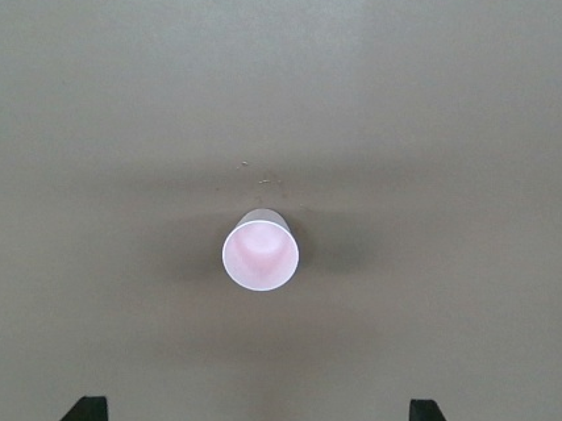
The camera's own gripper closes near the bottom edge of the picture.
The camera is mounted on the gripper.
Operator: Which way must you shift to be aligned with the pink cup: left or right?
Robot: Left
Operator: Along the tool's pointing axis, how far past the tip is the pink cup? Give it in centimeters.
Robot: About 40.7 centimetres
